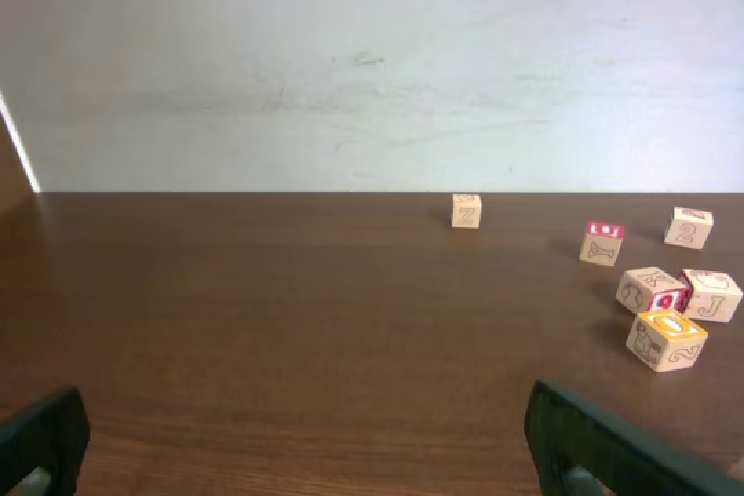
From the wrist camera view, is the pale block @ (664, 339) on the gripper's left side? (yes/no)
no
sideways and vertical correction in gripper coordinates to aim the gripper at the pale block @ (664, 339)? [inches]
9.5 in right; 4.6 in down
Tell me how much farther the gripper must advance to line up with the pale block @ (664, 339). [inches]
6.8 in
